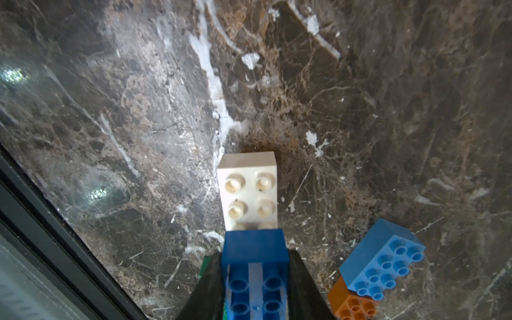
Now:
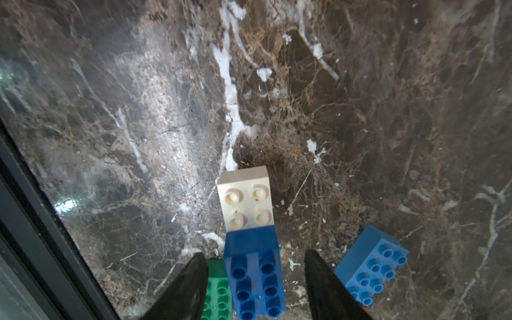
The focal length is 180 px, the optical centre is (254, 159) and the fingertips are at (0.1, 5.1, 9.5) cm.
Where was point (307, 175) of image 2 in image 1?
[307, 170]
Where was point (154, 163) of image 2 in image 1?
[145, 167]
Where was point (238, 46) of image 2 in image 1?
[217, 30]
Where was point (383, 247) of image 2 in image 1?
[395, 243]
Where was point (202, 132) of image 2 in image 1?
[189, 132]
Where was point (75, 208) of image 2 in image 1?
[80, 214]
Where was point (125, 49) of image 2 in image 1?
[95, 49]
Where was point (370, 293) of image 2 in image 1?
[381, 288]
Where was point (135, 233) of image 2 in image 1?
[139, 234]
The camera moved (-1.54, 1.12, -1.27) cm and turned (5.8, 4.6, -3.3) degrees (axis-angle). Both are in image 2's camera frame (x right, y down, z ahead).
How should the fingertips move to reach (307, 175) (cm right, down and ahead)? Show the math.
In image 1: (307, 170)
Lens distortion: small
With the camera's turn undone = (307, 170) rotated by (-5.8, -4.6, 3.3) degrees = (291, 191)
Disparity in x = 291 - 307 = -16 px
Pixels from centre = 291 - 254 = 37 px
Depth = (focal length · move right - pixels from centre · move ahead) / disparity = (180 · (-1.54) - 37 · (-1.27)) / (-16) = (-277.2 - (-46.99)) / (-16) = -230.21 / (-16) = 14.4 cm
Right of the camera = (x - centre x) · depth / focal length = (307 - 254) · 14.4 / 180 = 4.2 cm
Down from the camera = (y - centre y) · depth / focal length = (175 - 159) · 14.4 / 180 = 1.3 cm
From the fingertips = (right, down, depth) - fingertips = (4.2, 1.3, 14.4) - (0.1, 5.1, 9.5) = (4.1, -3.8, 4.9) cm
Would closing now pinch that exact spot? no
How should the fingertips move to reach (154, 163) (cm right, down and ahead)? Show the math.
In image 1: (145, 167)
Lens distortion: small
With the camera's turn undone = (145, 167) rotated by (-5.8, -4.6, 3.3) degrees = (122, 179)
Disparity in x = 122 - 154 = -32 px
Pixels from centre = 122 - 254 = -132 px
Depth = (focal length · move right - pixels from centre · move ahead) / disparity = (180 · (-1.54) - (-132) · (-1.27)) / (-32) = (-277.2 - 167.64) / (-32) = -444.84 / (-32) = 13.9 cm
Right of the camera = (x - centre x) · depth / focal length = (154 - 254) · 13.9 / 180 = -7.7 cm
Down from the camera = (y - centre y) · depth / focal length = (163 - 159) · 13.9 / 180 = 0.3 cm
From the fingertips = (right, down, depth) - fingertips = (-7.7, 0.3, 13.9) - (0.1, 5.1, 9.5) = (-7.8, -4.8, 4.4) cm
Would closing now pinch that exact spot? no
